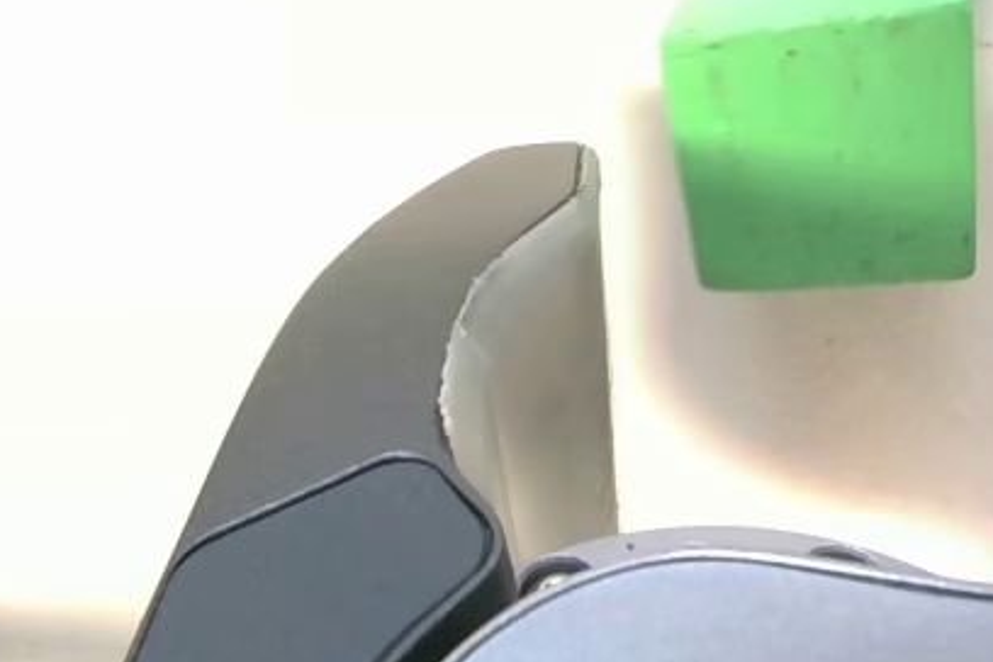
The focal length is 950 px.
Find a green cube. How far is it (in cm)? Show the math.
Position in the image: (816, 64)
Edges: (671, 119), (972, 101)
Span in the image = sqrt((972 - 671)^2 + (119 - 101)^2) = 302 px
Physical span ≈ 3.9 cm
Depth = focal length * physical span / span in the image = 950 * 3.9 / 302 = 12.3 cm
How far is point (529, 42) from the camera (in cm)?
17.3
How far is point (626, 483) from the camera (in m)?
0.225
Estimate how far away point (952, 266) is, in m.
0.134
